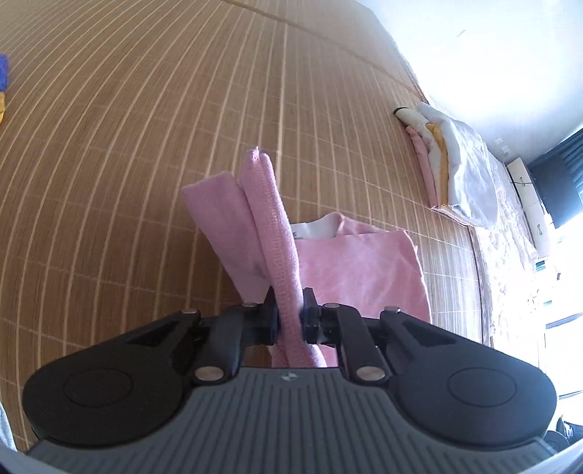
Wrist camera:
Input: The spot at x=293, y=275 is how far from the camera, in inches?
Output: 5.3 inches.
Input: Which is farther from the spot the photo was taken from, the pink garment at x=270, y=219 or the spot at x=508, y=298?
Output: The spot at x=508, y=298.
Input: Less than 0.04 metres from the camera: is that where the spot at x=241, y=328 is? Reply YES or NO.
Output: NO.
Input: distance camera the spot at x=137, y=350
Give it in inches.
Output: 2.5 inches.
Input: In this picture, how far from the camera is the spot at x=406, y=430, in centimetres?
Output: 4.1 centimetres.
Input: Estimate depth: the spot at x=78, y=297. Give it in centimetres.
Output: 18.2 centimetres.
